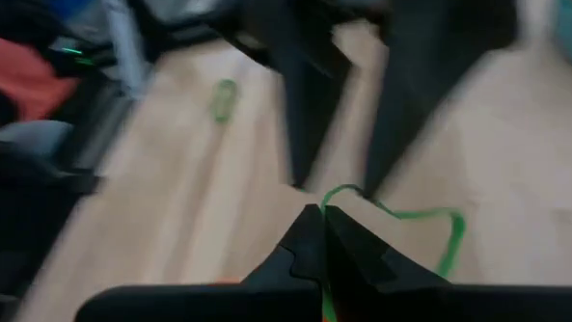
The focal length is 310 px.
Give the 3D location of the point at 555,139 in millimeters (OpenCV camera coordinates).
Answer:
(203, -16, 229)

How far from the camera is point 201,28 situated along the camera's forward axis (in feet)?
1.705

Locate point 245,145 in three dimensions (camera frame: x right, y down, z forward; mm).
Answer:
(-44, -17, 343)

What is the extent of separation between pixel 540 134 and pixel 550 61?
8.6 cm

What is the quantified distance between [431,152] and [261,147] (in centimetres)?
16.5

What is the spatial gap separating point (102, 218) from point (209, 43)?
31.3 centimetres

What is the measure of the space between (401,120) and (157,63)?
53.5 cm

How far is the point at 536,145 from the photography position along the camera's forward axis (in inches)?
9.10

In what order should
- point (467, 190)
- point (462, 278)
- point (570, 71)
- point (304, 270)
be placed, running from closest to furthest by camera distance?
point (304, 270), point (462, 278), point (467, 190), point (570, 71)

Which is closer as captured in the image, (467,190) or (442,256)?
(442,256)

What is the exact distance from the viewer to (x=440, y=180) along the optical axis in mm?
242

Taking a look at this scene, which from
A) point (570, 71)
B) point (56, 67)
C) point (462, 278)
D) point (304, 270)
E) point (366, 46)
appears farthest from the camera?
point (56, 67)

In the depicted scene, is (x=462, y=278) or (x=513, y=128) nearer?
(x=462, y=278)

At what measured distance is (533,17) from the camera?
306 mm

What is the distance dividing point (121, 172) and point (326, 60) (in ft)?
1.120

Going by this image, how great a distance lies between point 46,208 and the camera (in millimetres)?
403

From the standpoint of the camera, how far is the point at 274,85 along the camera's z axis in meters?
0.389

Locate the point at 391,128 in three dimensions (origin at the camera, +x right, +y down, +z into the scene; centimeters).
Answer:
(3.3, -1.0, 9.6)

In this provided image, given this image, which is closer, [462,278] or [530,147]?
[462,278]

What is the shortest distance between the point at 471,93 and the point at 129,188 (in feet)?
1.228

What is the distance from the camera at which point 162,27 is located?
52.5cm

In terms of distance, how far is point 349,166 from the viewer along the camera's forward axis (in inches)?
11.01

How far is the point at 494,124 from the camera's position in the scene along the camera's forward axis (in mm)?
253
